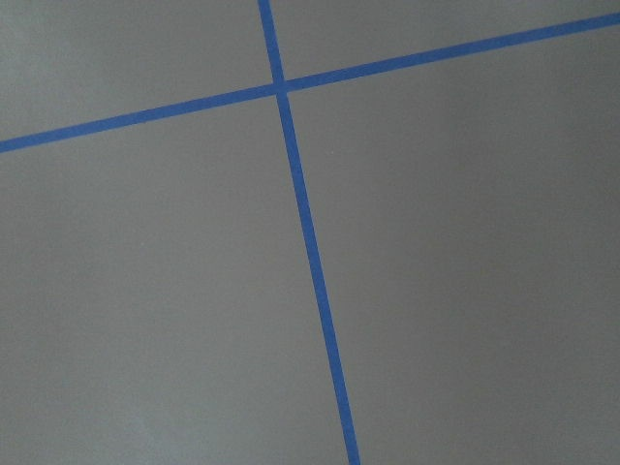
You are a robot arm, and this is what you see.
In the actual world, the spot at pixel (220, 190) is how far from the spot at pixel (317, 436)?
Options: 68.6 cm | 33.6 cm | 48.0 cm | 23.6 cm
23.6 cm
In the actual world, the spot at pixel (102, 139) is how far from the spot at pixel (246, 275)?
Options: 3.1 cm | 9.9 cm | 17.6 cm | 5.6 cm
17.6 cm
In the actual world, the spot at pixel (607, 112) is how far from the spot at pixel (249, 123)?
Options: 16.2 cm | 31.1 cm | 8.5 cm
31.1 cm
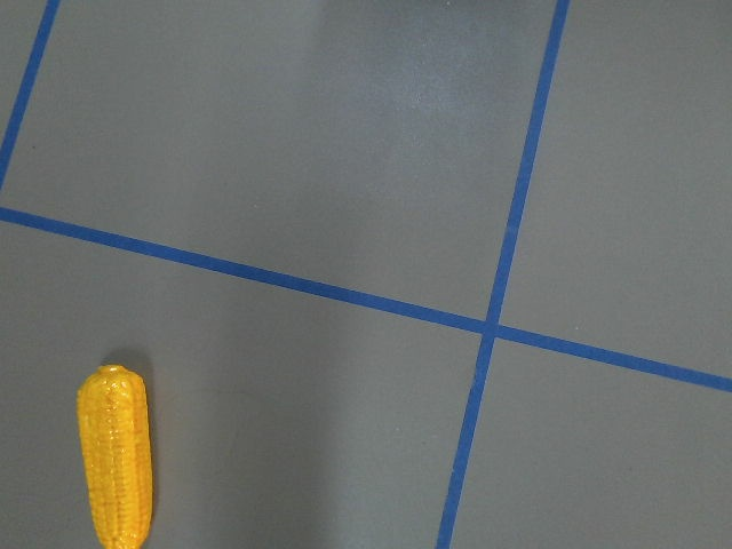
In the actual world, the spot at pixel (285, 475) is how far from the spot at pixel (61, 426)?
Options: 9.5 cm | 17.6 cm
17.6 cm
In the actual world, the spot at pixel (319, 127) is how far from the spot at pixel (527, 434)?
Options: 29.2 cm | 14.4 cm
29.2 cm
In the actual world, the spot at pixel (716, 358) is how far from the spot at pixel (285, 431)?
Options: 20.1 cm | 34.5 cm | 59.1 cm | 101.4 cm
34.5 cm
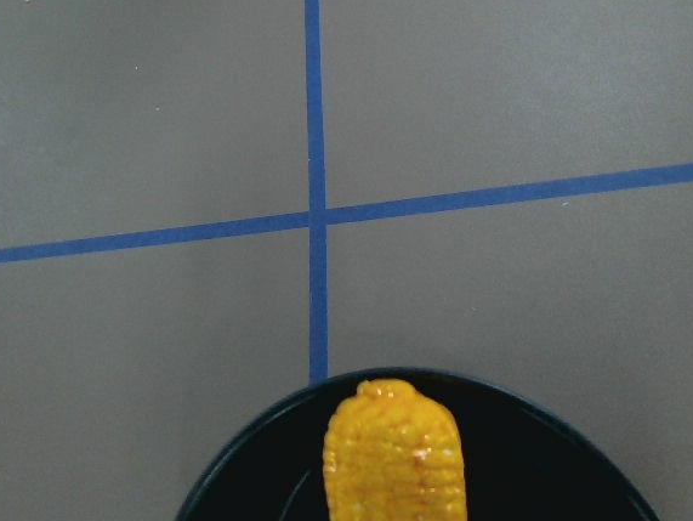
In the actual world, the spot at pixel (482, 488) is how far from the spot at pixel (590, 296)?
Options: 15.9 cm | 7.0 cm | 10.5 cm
10.5 cm
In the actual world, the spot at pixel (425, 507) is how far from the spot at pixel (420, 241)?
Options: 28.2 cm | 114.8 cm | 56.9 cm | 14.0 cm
14.0 cm
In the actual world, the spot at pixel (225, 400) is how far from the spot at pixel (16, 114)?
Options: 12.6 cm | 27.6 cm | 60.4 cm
27.6 cm
